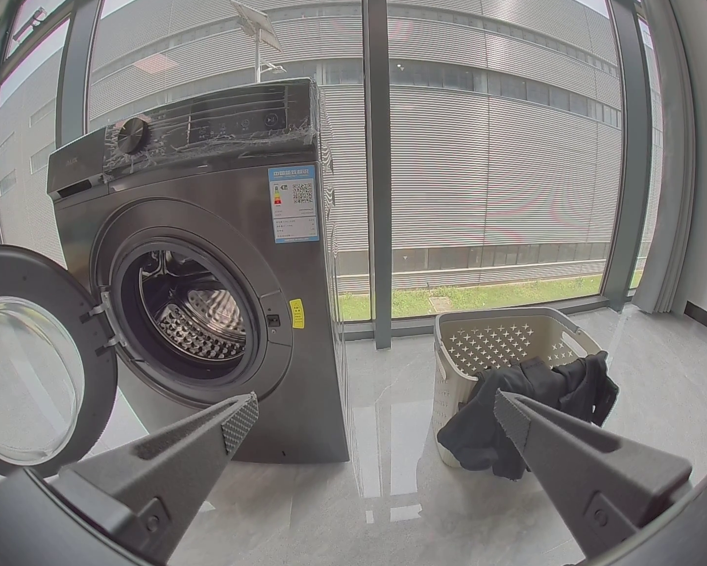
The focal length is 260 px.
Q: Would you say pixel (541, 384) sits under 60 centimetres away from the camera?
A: yes
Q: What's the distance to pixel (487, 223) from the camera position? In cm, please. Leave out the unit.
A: 103.6
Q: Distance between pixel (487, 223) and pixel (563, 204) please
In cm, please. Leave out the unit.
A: 47.2
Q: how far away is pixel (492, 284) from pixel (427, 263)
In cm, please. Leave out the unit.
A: 37.2
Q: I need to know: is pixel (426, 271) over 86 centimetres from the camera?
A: yes
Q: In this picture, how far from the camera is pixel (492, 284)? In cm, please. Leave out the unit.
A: 115.8
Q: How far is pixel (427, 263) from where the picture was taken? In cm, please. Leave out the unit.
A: 110.5
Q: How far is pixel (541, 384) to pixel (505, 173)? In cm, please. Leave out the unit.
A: 93.0
